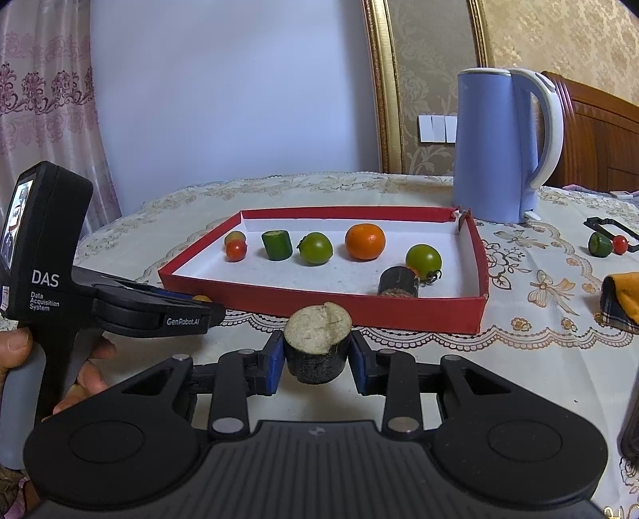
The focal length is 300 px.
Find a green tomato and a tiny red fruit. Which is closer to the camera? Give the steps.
Green tomato: pixel (316, 249), depth: about 31.2 cm
Tiny red fruit: pixel (236, 247), depth: about 35.0 cm
Comparison: 31.2 < 35.0
Closer to the camera: green tomato
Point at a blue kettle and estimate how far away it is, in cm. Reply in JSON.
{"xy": [500, 170], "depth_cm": 34.7}
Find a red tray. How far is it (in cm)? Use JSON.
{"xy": [294, 278], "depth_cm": 30.7}
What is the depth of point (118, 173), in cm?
113.5
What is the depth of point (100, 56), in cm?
85.3
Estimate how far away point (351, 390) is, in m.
0.178
